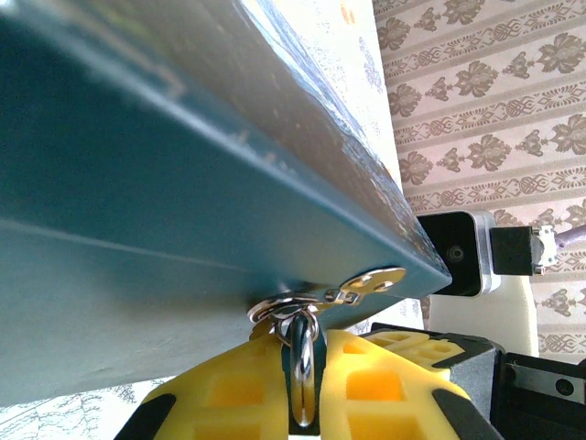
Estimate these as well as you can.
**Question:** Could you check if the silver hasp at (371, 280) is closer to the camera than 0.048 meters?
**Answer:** Nope.

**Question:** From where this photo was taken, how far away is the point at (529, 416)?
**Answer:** ~0.14 meters.

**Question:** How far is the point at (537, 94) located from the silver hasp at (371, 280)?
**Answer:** ~0.71 meters.

